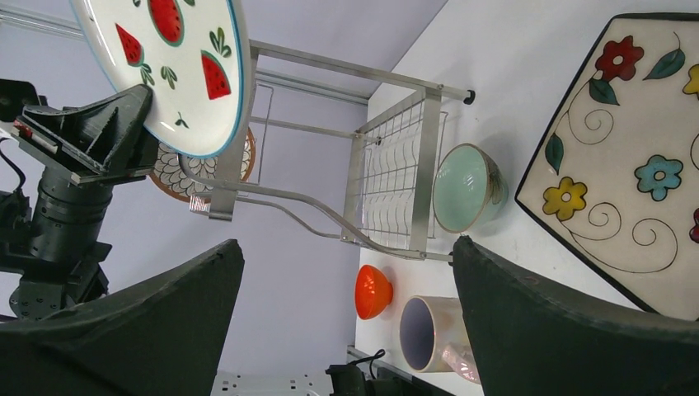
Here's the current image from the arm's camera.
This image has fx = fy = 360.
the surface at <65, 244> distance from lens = 34.7cm.
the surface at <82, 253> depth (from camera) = 36.4cm.
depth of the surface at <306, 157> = 101.3cm.
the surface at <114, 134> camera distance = 31.2cm.
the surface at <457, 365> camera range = 36.4cm.
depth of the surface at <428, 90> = 55.9cm.
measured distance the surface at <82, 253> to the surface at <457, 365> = 40.3cm.
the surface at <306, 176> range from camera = 100.3cm.
